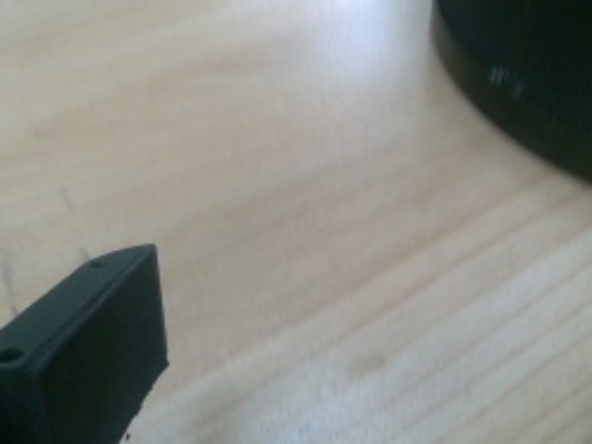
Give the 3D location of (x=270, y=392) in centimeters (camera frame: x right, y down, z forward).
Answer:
(-0.6, 4.2, 12.7)

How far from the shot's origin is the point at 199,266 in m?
0.15

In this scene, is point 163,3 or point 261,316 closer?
point 261,316

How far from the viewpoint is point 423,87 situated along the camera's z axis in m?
0.19

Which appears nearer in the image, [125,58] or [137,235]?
[137,235]

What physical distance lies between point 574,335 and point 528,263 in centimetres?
2.3

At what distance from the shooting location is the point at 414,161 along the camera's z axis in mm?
167

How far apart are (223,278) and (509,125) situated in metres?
0.11

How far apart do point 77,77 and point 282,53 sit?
0.08 meters

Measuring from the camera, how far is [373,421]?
0.12 metres

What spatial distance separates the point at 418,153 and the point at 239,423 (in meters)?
0.10

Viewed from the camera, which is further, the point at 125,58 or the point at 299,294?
the point at 125,58

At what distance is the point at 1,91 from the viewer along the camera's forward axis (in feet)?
0.64

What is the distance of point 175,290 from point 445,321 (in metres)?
0.07

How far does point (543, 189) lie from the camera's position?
0.515ft

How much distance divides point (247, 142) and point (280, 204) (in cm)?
2.8

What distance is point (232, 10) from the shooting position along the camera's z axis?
21.8cm

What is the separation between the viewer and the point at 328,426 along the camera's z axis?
0.395ft

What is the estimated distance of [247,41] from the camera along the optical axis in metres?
0.21

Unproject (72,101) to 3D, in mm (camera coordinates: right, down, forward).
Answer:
(-78, -42, 190)

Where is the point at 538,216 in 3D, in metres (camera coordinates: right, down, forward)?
(0.073, -0.002, 0.152)

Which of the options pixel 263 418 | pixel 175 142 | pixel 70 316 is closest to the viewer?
pixel 70 316

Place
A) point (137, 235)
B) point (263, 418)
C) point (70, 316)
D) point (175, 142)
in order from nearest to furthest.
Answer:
point (70, 316) < point (263, 418) < point (137, 235) < point (175, 142)
